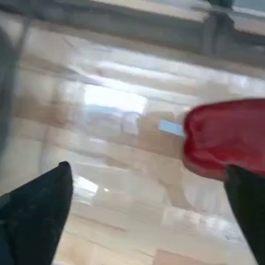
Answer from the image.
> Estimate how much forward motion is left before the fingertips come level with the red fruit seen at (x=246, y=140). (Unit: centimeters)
5.9
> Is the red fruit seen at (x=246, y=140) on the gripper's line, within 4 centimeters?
No
